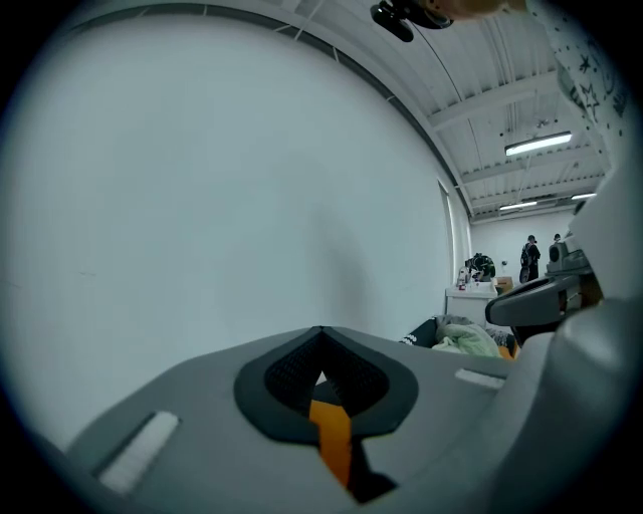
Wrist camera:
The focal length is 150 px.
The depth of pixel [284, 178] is 442mm.
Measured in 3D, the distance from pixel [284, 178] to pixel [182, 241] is 338mm.
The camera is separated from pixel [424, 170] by 1271mm.
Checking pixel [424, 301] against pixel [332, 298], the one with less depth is pixel [332, 298].
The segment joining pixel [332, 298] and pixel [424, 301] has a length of 833mm.
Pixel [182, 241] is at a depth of 280mm.
